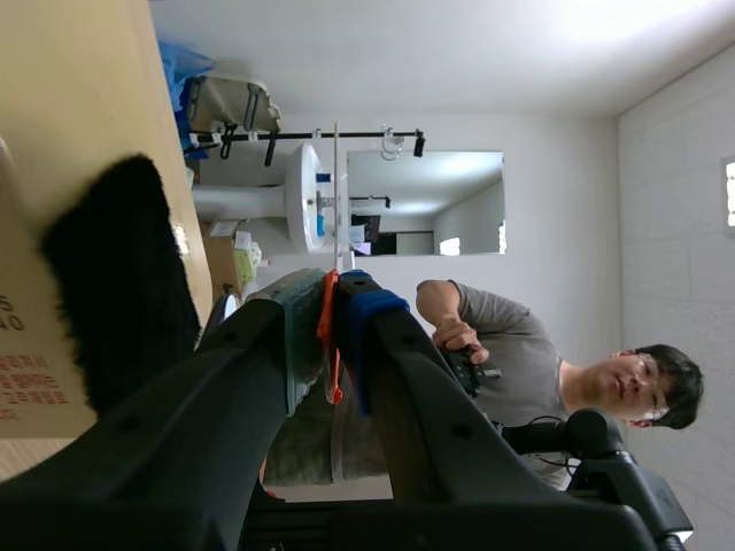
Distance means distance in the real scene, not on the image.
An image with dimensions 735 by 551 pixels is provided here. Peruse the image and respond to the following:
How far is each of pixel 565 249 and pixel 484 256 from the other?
1.469 ft

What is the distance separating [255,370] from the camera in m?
0.087

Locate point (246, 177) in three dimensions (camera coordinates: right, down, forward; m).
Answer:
(-0.675, -0.504, 2.366)

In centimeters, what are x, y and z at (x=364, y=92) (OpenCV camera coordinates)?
(-4.8, -87.0, 215.8)

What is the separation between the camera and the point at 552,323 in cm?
246.4

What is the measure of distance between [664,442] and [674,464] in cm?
10.2

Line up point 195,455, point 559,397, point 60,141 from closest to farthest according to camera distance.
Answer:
point 195,455 → point 60,141 → point 559,397

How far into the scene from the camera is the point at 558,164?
2448 millimetres

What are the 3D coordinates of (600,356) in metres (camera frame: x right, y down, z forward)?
(1.242, 0.460, 2.460)

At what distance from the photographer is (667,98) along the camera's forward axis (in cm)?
207.7

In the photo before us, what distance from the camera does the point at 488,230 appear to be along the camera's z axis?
261.3cm

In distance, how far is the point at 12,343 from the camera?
14.6cm

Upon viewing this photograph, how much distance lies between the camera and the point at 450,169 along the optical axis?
2.624m

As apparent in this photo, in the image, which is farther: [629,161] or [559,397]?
[629,161]

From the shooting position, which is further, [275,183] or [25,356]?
[275,183]

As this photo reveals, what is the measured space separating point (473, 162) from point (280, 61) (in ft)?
3.909

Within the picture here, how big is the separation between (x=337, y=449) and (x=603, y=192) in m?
2.152

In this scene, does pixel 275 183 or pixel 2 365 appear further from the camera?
pixel 275 183

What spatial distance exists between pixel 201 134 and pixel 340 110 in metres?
0.830

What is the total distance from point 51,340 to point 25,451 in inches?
6.68

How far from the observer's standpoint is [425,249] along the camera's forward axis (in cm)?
284.3

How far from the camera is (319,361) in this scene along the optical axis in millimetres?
120

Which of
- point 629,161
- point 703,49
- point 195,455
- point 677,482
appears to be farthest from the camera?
point 629,161
